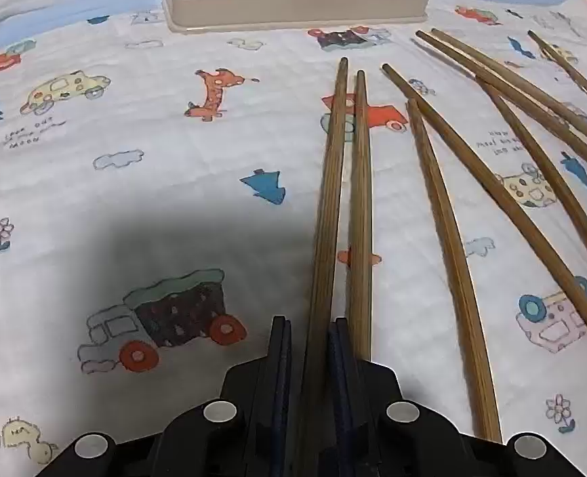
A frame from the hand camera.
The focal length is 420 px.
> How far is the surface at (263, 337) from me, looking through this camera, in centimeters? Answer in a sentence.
Looking through the camera, the surface at (263, 337) is about 12.8 centimeters away.
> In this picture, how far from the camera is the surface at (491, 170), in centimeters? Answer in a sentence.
The surface at (491, 170) has a depth from the camera of 18.6 centimeters.
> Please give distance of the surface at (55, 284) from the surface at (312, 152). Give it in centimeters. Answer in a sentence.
The distance from the surface at (55, 284) to the surface at (312, 152) is 11.6 centimeters.
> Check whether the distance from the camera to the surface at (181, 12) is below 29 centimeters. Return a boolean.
True
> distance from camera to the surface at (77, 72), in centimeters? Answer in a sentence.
Looking through the camera, the surface at (77, 72) is about 19.3 centimeters away.
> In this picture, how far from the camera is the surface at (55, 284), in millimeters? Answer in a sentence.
Measured from the camera, the surface at (55, 284) is 127 millimeters away.
